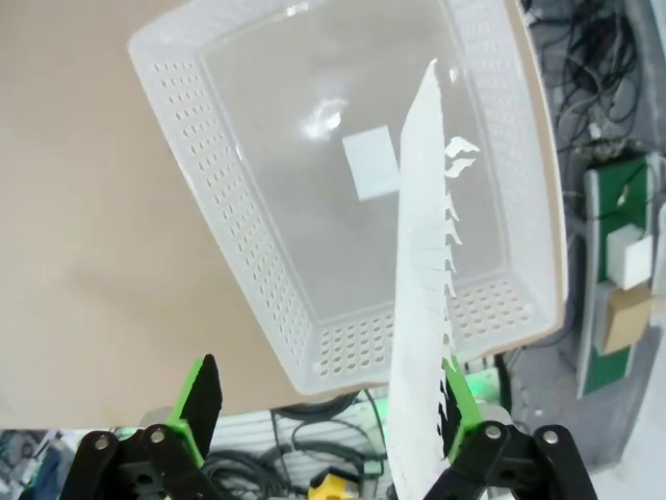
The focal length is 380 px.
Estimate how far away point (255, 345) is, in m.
0.370
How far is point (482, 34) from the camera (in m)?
0.197
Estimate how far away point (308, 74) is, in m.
0.251
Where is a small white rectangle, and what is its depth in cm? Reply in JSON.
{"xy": [369, 161], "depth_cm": 28.0}
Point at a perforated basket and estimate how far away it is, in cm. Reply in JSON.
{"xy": [260, 260], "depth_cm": 27.6}
